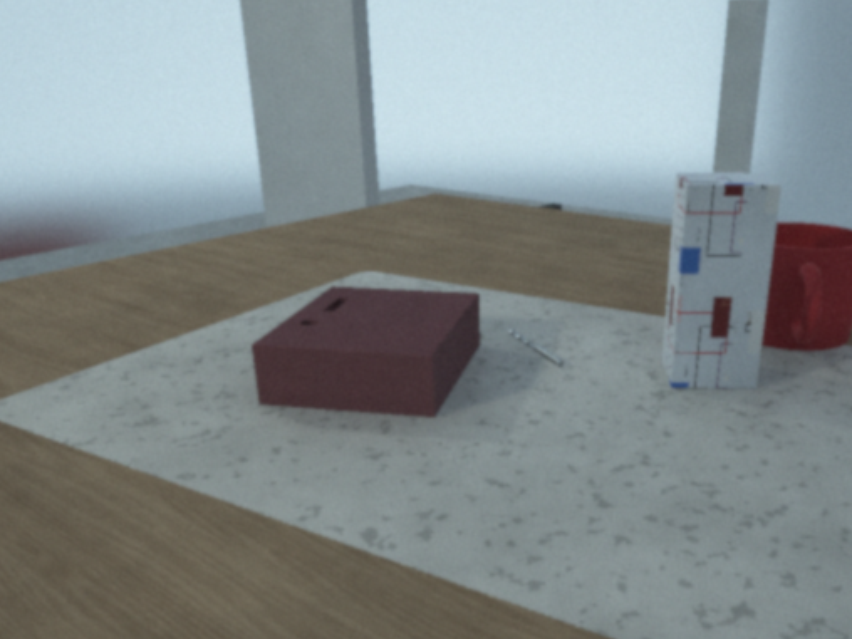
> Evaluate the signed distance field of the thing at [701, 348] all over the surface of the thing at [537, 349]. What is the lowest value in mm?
61
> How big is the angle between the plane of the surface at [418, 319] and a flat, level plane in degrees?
0
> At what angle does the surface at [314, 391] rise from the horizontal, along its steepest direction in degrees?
90
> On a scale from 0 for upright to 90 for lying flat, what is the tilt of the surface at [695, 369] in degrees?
0
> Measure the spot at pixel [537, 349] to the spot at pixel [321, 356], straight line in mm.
147
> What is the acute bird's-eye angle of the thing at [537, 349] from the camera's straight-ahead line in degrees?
20
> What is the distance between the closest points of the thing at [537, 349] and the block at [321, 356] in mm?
25
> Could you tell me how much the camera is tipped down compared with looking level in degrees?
18
